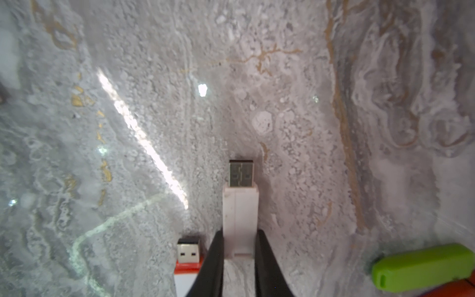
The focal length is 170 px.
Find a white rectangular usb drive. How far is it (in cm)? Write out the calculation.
Position in the image: (240, 190)
Endpoints: (222, 209), (258, 209)
Span in pixels = 258 - 222 = 36 px
Actual span ≈ 1.8 cm
Distance from the camera = focal length * actual span / span in pixels = 170 * 1.8 / 36 = 8.5 cm
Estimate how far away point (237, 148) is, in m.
0.084
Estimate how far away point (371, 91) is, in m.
0.079
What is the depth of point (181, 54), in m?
0.072
